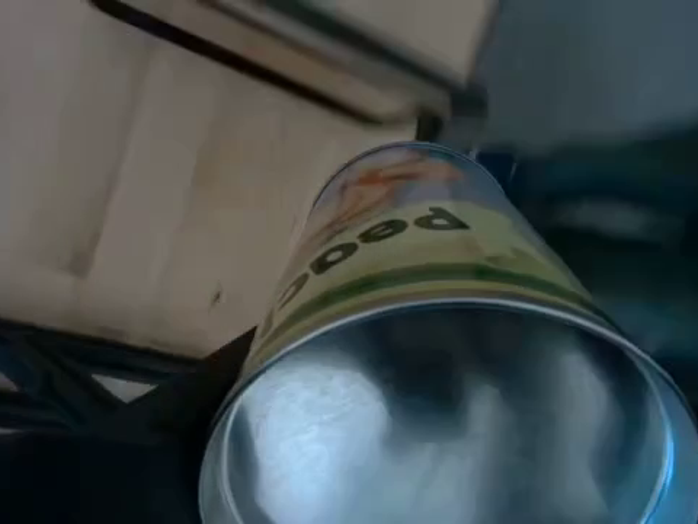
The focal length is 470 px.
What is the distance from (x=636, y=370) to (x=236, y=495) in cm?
6.9

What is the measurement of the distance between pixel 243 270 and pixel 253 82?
0.474 feet

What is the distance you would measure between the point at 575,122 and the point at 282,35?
44.49 inches

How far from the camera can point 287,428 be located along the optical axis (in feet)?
0.330

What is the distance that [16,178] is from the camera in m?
0.339

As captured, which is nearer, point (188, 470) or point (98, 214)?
point (188, 470)

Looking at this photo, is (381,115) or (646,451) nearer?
(646,451)

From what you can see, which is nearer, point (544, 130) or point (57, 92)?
point (57, 92)

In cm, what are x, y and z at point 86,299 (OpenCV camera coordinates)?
(-19.7, 2.8, 36.9)

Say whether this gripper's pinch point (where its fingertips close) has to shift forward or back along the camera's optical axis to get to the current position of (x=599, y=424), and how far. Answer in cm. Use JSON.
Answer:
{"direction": "back", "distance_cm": 2.4}

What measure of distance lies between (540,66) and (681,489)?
4.328 feet

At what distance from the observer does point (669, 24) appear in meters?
1.230

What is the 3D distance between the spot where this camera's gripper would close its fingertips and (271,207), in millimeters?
292

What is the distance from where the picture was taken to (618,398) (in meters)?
0.079

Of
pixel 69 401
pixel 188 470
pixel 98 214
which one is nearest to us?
pixel 188 470

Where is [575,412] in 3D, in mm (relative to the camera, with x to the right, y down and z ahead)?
(46, 31, 93)

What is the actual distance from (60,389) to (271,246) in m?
0.174

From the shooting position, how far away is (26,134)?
33.3 cm

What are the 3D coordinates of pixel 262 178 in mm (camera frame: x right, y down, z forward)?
(-67, -65, 374)

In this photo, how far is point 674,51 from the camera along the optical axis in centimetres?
125.1

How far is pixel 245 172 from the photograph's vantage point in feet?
1.215

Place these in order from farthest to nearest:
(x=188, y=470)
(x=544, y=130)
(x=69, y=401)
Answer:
(x=544, y=130) > (x=69, y=401) > (x=188, y=470)

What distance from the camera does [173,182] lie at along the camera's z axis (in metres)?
0.361

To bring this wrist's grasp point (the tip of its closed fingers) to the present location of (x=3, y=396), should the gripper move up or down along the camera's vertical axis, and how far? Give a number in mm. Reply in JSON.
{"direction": "down", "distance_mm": 80}

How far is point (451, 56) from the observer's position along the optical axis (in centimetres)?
37.7

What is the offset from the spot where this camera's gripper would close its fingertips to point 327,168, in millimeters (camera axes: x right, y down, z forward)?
(-35, -96, 274)
